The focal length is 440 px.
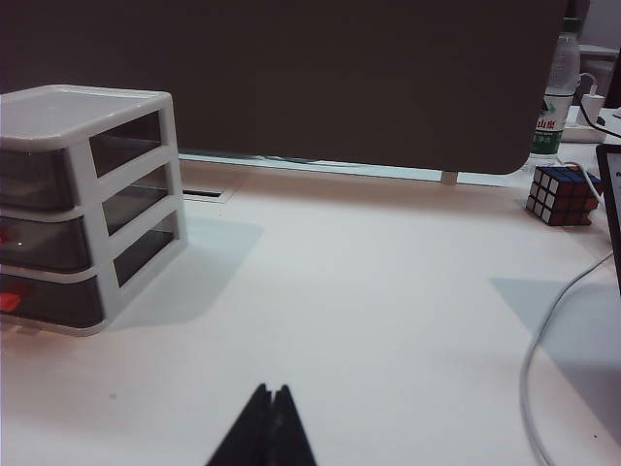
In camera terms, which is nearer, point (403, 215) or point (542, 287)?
point (542, 287)

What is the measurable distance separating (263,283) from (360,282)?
9.4cm

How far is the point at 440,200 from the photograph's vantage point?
62.2cm

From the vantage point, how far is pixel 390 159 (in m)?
0.660

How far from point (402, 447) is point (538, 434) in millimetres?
90

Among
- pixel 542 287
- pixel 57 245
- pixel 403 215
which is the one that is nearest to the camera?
pixel 57 245

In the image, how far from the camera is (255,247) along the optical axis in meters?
0.486

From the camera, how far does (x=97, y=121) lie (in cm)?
32.0

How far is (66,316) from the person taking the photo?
34.6cm

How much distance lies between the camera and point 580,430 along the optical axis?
11.29 inches

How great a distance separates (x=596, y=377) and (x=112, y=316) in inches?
14.93

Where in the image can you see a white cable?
[530, 358]

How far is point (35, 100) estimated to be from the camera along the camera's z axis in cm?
37.6

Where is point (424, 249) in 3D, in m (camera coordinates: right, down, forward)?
(0.122, 0.020, 0.495)

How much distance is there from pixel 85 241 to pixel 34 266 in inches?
1.82

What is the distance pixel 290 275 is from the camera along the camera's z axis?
43.8 centimetres

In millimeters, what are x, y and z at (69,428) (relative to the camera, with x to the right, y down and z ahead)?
(-153, 122, 275)

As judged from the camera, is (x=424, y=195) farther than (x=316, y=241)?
Yes

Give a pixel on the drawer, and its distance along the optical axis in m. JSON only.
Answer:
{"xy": [88, 204], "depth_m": 0.319}
